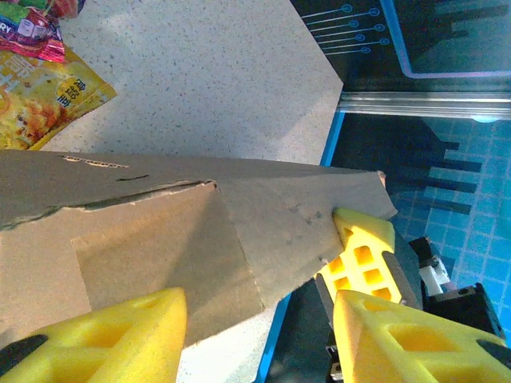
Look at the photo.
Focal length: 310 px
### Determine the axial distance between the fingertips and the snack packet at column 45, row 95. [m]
Roughly 0.192 m

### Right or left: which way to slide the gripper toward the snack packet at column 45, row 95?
Left

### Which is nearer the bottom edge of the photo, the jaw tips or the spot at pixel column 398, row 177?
The jaw tips

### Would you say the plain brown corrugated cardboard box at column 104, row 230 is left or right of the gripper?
Left

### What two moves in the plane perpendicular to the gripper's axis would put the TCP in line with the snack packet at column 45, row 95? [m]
Left: 0.179 m, up: 0.028 m

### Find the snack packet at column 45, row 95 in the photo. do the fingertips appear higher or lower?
Lower

